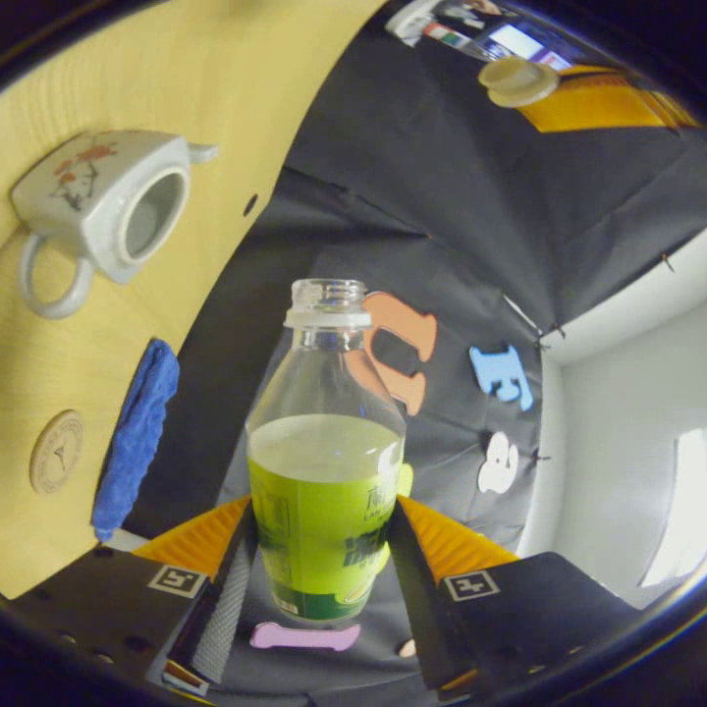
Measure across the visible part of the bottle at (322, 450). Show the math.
Physical size ≈ 5.5 cm
Edges: (247, 450), (402, 450)
Size in pixels = 402 − 247 = 155 px
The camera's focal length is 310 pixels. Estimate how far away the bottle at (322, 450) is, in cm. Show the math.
Depth = focal length × physical size / size in pixels = 310 × 5.5 / 155 = 11.0 cm
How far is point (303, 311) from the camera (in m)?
0.109
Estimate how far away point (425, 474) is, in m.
0.820
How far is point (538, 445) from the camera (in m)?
1.162
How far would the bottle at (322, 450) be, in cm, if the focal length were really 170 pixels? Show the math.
Depth = focal length × physical size / size in pixels = 170 × 5.5 / 155 = 6.0 cm
